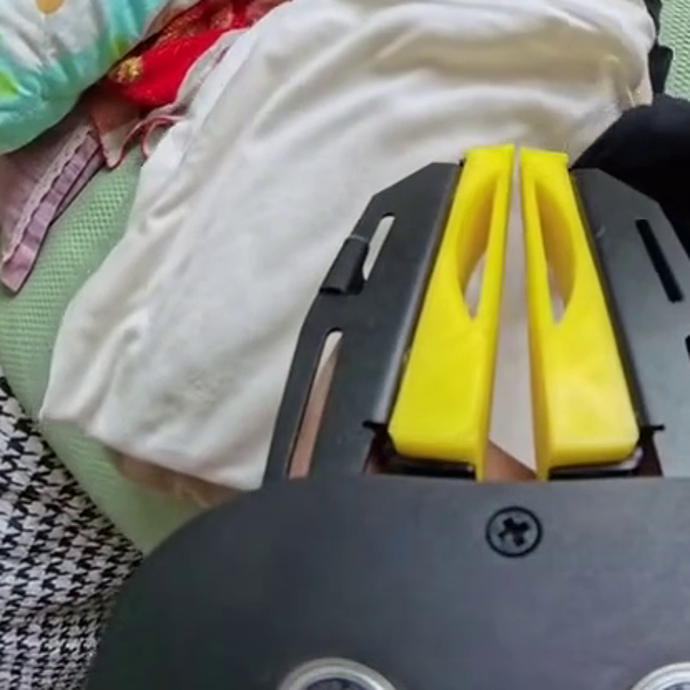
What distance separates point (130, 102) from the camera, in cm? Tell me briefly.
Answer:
Point (130, 102) lies at roughly 44.8 centimetres from the camera.
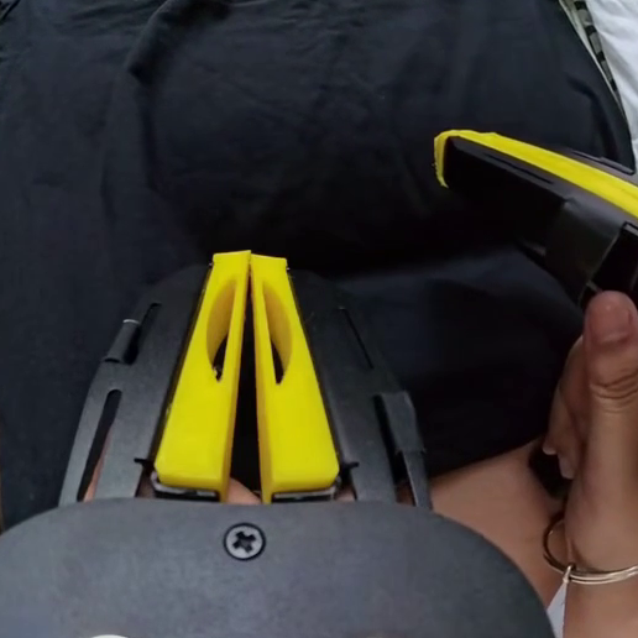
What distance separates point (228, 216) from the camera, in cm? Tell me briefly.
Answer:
Point (228, 216) lies at roughly 19.7 centimetres from the camera.
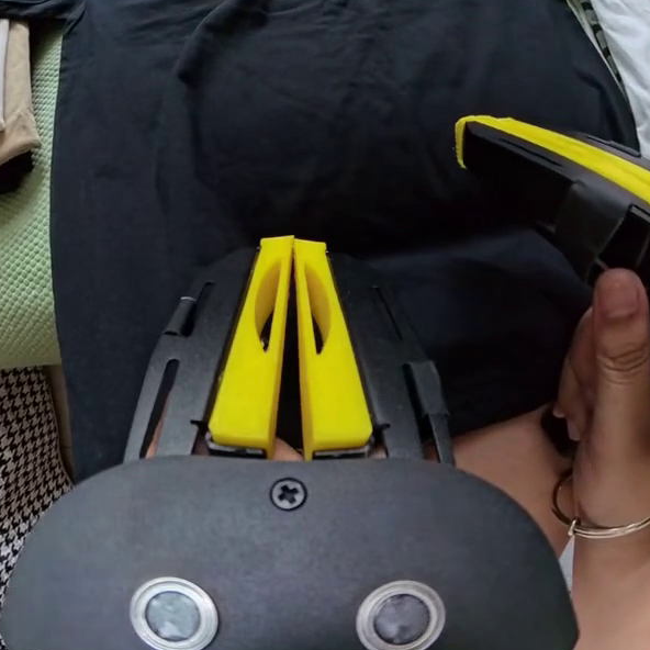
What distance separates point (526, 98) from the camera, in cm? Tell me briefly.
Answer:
Point (526, 98) lies at roughly 18.8 centimetres from the camera.
